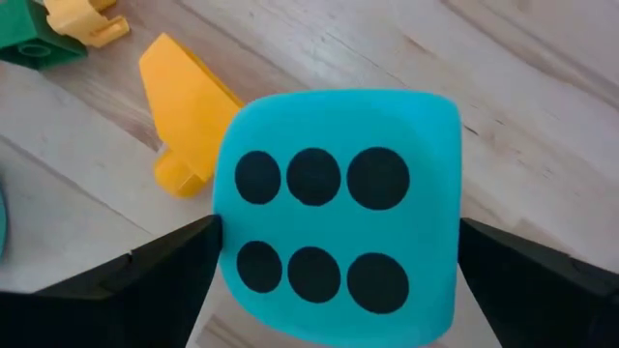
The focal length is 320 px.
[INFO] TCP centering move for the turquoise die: Left by 0.3 cm; up by 1.0 cm.
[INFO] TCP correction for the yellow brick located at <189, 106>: Left by 6.6 cm; up by 3.4 cm.
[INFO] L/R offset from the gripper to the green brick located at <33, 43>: Left by 14.7 cm.
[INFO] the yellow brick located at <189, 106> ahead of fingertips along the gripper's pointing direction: 5.2 cm.
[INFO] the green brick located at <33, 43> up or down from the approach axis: Up.
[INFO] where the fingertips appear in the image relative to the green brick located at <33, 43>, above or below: Below.
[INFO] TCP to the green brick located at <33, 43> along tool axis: 7.2 cm.
